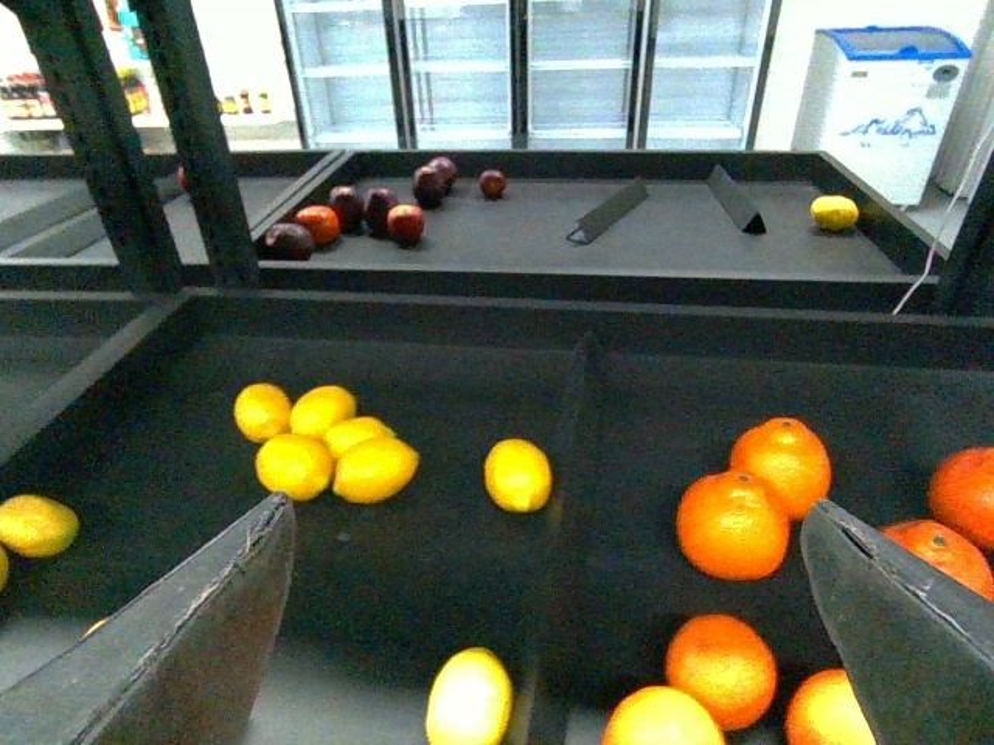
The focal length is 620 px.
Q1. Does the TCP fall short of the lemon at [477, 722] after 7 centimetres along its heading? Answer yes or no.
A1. Yes.

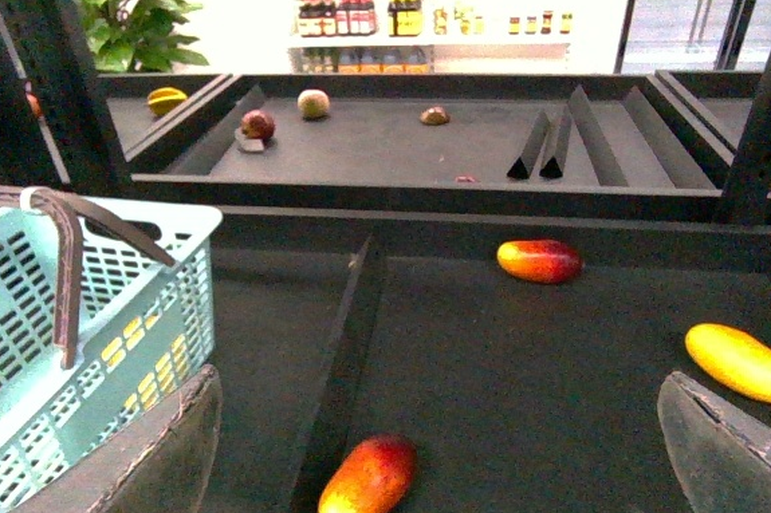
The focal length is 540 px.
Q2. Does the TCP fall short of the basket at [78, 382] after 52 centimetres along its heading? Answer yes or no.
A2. No.

